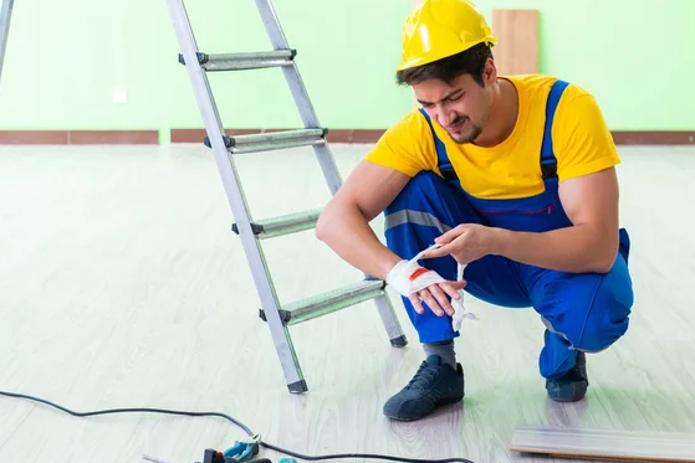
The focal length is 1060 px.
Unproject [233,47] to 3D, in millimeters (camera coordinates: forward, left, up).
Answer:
(8177, 880, 1415)

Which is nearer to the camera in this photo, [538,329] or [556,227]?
[556,227]

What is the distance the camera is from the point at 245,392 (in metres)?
2.78

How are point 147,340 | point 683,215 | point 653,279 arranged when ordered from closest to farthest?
point 147,340
point 653,279
point 683,215

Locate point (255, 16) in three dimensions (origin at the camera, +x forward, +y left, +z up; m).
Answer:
(8.09, 0.70, 1.64)

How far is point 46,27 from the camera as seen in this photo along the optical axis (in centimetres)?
821

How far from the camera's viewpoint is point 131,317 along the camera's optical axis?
351cm

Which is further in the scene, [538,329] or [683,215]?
[683,215]

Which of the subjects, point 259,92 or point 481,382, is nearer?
point 481,382

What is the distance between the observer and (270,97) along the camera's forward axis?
8.24 m

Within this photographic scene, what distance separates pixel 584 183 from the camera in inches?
90.6

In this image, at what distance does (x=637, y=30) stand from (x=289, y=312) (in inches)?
233

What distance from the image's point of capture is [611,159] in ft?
7.60

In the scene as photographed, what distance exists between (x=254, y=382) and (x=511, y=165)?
0.94 meters

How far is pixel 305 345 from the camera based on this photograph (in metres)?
3.21

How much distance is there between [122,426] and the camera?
2.53 metres

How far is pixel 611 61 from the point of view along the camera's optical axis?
798 centimetres

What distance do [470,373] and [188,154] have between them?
5.10 meters

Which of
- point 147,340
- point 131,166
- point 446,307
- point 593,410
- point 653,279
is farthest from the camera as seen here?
point 131,166

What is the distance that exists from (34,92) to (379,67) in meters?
2.71

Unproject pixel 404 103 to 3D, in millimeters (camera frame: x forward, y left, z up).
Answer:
(8216, -441, 989)

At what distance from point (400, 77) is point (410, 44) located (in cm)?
7

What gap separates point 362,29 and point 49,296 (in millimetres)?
4849
